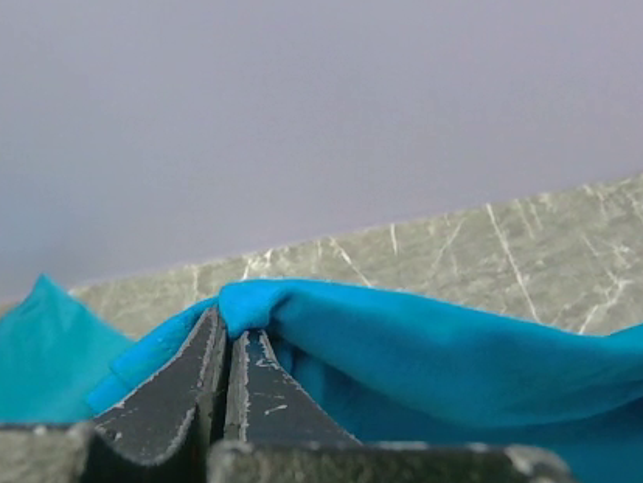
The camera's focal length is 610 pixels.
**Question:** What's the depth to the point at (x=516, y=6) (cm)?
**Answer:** 73.1

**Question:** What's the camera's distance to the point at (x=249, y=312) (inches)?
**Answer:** 5.2

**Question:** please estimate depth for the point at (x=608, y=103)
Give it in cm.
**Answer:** 87.0

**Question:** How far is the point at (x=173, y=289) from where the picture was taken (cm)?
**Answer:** 76.6

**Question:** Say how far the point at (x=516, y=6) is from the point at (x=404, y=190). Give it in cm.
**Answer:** 26.0

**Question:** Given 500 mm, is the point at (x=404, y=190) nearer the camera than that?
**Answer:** Nope

